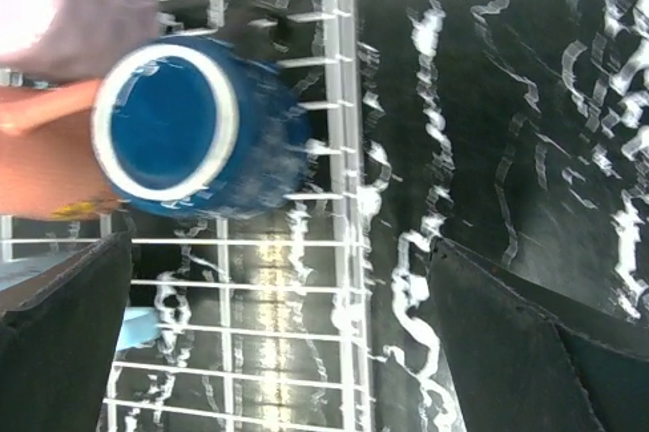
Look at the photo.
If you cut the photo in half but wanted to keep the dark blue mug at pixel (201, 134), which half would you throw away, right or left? Right
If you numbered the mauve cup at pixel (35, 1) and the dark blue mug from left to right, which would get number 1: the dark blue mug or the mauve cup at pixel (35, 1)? The mauve cup
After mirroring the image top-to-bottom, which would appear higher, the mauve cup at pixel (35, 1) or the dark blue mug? The dark blue mug
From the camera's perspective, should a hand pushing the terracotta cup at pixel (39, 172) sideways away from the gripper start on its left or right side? Right
